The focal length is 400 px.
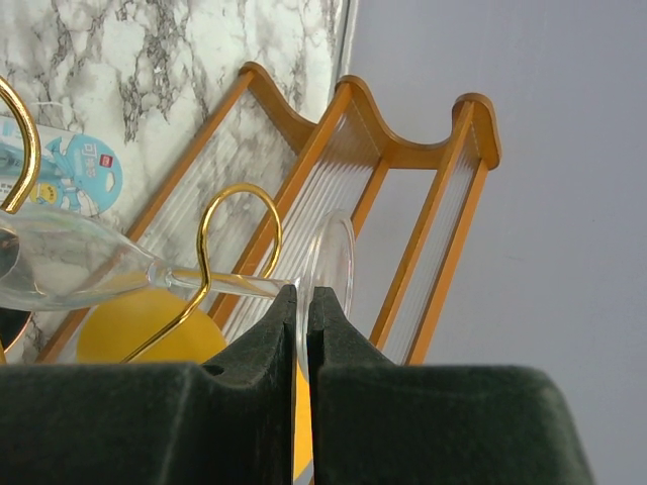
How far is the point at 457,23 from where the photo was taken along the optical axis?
0.61 m

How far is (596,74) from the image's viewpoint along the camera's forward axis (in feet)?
1.62

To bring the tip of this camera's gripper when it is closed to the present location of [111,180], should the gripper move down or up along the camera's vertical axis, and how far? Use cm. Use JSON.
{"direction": "up", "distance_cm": 8.5}

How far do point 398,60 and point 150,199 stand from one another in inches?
18.18

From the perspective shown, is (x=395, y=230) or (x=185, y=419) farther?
(x=395, y=230)

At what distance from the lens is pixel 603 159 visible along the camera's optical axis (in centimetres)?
48.4

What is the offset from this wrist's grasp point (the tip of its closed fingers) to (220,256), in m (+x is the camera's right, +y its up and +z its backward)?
(-0.136, 0.002, -0.394)

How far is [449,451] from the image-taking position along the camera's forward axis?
3.0 centimetres

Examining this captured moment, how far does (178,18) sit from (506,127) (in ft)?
1.46

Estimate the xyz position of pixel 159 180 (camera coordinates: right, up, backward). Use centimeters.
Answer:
(-19.1, 7.4, -45.7)

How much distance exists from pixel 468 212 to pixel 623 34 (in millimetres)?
303

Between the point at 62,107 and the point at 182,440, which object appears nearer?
the point at 182,440

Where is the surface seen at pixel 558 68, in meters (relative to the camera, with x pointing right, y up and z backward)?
(0.309, 0.233, -0.521)

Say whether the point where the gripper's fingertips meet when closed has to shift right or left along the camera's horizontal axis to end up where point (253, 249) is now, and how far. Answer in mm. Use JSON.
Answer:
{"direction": "left", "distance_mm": 61}

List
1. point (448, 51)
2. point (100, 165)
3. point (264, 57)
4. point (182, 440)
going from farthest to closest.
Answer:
point (448, 51) → point (264, 57) → point (100, 165) → point (182, 440)

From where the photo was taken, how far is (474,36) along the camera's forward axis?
589mm

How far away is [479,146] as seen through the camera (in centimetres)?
45.3

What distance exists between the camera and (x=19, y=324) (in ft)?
1.15

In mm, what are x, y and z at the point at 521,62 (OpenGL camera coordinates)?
(272, 254, -548)

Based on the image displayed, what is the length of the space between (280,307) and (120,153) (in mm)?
382

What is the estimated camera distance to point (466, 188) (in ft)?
1.48

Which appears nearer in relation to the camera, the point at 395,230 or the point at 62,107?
the point at 62,107

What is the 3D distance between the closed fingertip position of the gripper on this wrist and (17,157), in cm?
34.0

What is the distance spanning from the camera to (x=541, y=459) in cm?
3.0

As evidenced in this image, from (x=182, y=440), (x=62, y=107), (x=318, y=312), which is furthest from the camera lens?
(x=62, y=107)

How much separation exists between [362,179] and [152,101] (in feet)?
0.87
